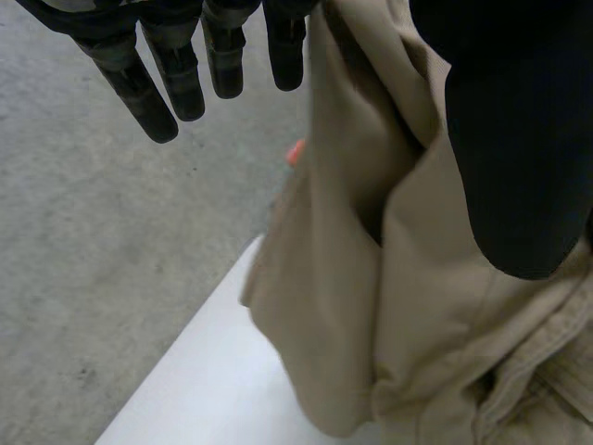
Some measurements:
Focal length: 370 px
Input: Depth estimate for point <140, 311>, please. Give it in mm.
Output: 611 millimeters.
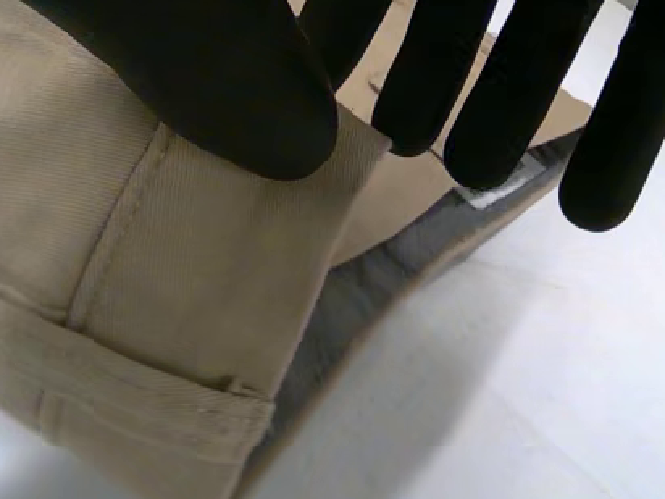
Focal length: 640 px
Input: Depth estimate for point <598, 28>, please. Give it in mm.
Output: 544 millimeters.
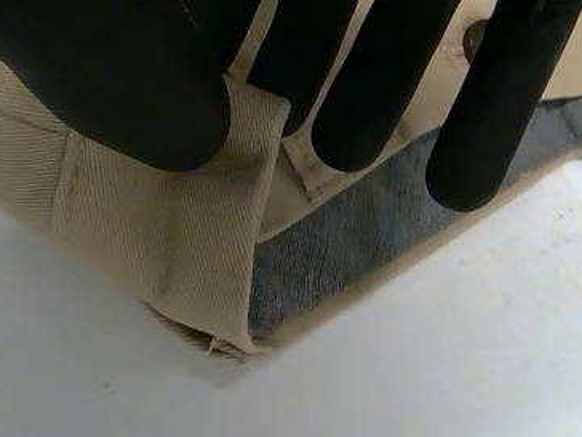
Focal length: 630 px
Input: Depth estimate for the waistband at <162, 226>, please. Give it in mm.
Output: 128 millimeters.
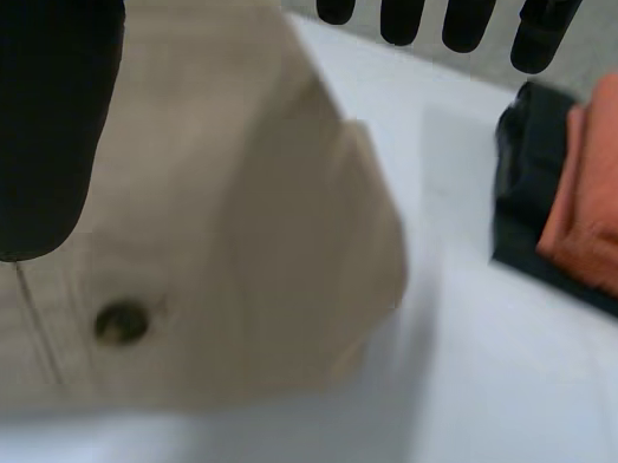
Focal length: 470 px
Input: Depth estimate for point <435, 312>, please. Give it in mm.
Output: 279 millimeters.
